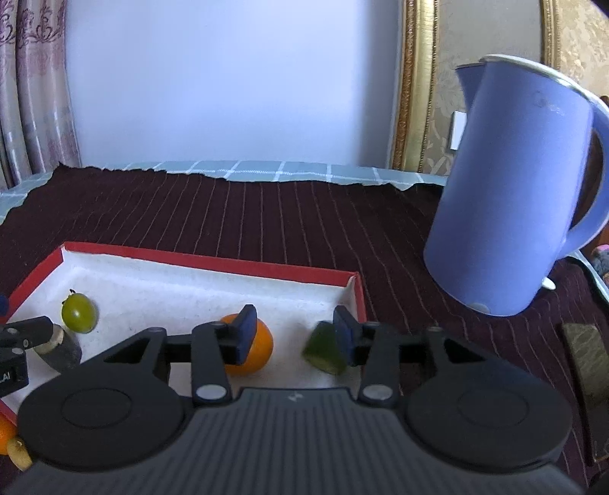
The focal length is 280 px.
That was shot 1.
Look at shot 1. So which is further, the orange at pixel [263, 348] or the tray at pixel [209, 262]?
the tray

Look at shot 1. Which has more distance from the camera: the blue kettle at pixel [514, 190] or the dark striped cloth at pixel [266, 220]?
the dark striped cloth

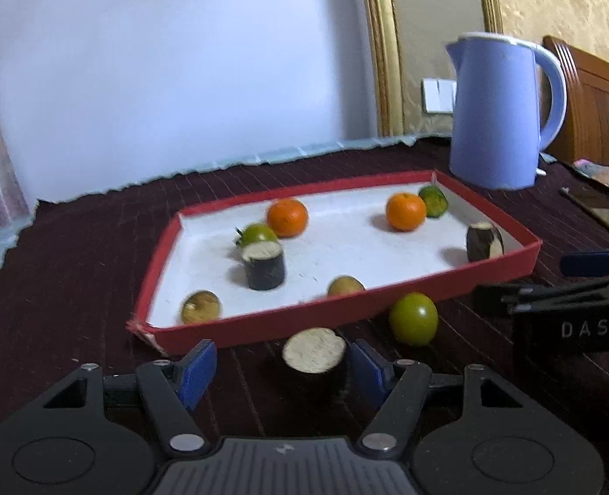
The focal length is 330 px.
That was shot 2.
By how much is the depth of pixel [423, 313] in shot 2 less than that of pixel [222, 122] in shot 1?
56.2 cm

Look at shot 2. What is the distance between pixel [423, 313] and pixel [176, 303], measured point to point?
18.9 cm

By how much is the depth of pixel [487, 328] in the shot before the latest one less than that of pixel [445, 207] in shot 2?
13.1 cm

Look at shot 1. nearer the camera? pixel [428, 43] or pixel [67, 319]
pixel [67, 319]

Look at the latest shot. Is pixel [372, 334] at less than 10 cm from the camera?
nope

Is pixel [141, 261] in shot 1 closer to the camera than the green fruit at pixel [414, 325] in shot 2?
nope

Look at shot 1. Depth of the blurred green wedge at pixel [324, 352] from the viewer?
17.5 cm

